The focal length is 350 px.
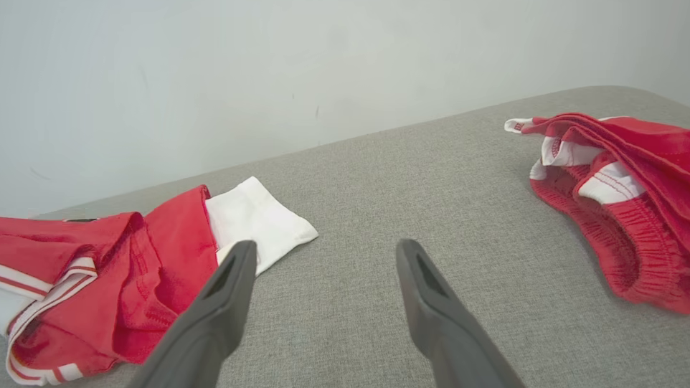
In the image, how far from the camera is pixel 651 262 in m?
0.17

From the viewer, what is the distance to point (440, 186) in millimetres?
304

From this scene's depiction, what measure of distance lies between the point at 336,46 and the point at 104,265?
0.44 meters

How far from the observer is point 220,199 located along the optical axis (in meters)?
0.31

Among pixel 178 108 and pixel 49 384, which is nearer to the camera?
pixel 49 384

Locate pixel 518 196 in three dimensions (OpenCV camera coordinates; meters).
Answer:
(0.134, 0.002, 0.271)

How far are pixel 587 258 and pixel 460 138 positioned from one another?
0.20 metres

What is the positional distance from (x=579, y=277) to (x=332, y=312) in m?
0.15

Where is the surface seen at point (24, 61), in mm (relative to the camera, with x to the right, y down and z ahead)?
(-523, -218, 544)

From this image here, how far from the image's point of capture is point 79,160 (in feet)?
2.08

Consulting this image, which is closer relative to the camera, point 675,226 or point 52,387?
point 675,226

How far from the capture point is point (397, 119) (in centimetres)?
60.6

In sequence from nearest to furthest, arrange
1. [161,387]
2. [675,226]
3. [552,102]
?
[161,387]
[675,226]
[552,102]

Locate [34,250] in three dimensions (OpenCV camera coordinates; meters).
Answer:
(-0.248, 0.045, 0.262)

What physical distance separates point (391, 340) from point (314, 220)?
129mm

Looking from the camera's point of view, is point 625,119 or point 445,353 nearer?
point 445,353

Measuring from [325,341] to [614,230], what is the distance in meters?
0.18

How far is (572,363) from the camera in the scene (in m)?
0.17

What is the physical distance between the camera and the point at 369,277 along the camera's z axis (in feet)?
0.77

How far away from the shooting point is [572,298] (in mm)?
195

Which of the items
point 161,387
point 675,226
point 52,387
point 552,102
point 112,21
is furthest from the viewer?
point 112,21

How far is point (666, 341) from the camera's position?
0.551 ft

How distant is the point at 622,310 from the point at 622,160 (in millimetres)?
83
